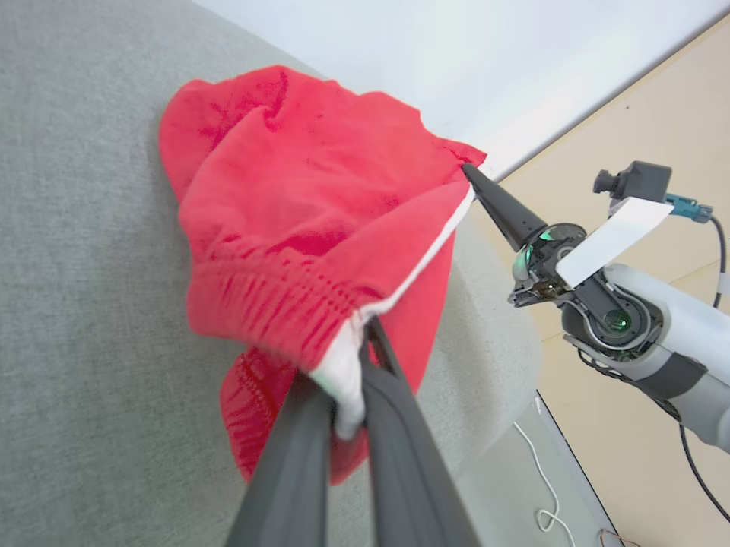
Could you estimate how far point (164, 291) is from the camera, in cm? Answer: approx. 16.4 centimeters
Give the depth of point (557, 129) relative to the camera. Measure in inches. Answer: approx. 49.9 inches
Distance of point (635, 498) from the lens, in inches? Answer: approx. 50.0 inches
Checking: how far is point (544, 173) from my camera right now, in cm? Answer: approx. 136.6 centimeters
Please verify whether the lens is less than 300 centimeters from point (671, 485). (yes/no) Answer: yes
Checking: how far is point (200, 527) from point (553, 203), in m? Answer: approx. 1.463 meters
